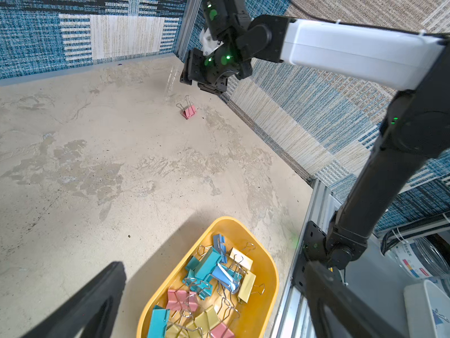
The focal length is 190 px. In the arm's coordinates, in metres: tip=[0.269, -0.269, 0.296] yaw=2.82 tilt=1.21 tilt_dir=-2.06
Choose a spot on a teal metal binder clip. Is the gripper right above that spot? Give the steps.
Teal metal binder clip: at (161, 313)
Going straight down, the gripper lands at: (148, 309)
Error right in the image ≈ 0.023 m
Error up in the image ≈ -0.002 m
Image right, in the arm's axes = (cos(yaw), sin(yaw)) = (cos(2.82), sin(2.82)) = (-0.949, 0.316)
Image up, in the arm's axes = (-sin(yaw), cos(yaw)) = (-0.316, -0.949)
Move = error right * image right + error up * image up = 0.023 * (-0.949, 0.316) + (-0.002) * (-0.316, -0.949) = (-0.021, 0.009) m
Target = tip + move = (0.269, -0.269) + (-0.021, 0.009) = (0.248, -0.260) m
Length of the move = sqrt((-0.021)^2 + 0.009^2) = 0.023 m
Lined up (within 0.02 m)? 0.023 >= 0.02, so no
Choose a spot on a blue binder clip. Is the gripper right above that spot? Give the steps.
Blue binder clip: at (218, 241)
Going straight down, the gripper lands at: (148, 309)
Error right in the image ≈ 0.121 m
Error up in the image ≈ 0.113 m
Image right, in the arm's axes = (cos(yaw), sin(yaw)) = (cos(2.82), sin(2.82)) = (-0.949, 0.316)
Image up, in the arm's axes = (-sin(yaw), cos(yaw)) = (-0.316, -0.949)
Move = error right * image right + error up * image up = 0.121 * (-0.949, 0.316) + 0.113 * (-0.316, -0.949) = (-0.151, -0.069) m
Target = tip + move = (0.269, -0.269) + (-0.151, -0.069) = (0.118, -0.338) m
Length of the move = sqrt((-0.151)^2 + (-0.069)^2) = 0.166 m
Lined up (within 0.02 m)? 0.166 >= 0.02, so no
